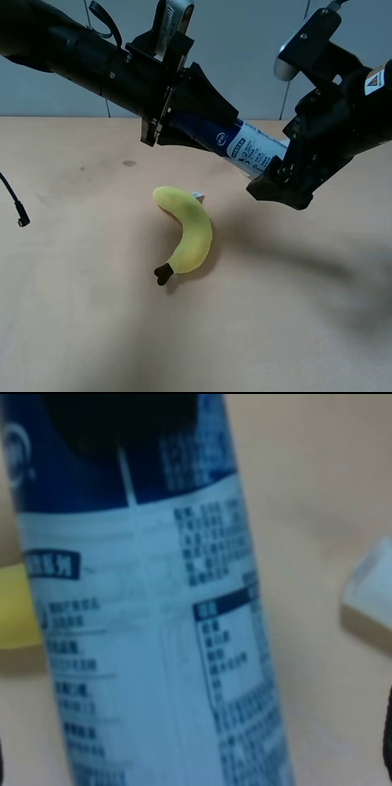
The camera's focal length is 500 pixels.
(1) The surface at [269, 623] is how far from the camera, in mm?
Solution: As far as I can tell, the surface at [269, 623] is 318mm from the camera.
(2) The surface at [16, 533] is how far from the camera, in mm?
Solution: As far as I can tell, the surface at [16, 533] is 300mm from the camera.
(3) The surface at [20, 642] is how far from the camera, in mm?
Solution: As far as I can tell, the surface at [20, 642] is 260mm from the camera.
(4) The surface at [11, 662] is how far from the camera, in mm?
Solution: As far as I can tell, the surface at [11, 662] is 277mm from the camera.
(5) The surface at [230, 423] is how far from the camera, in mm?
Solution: As far as I can tell, the surface at [230, 423] is 355mm from the camera.
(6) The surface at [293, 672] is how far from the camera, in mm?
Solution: As far as I can tell, the surface at [293, 672] is 312mm from the camera.
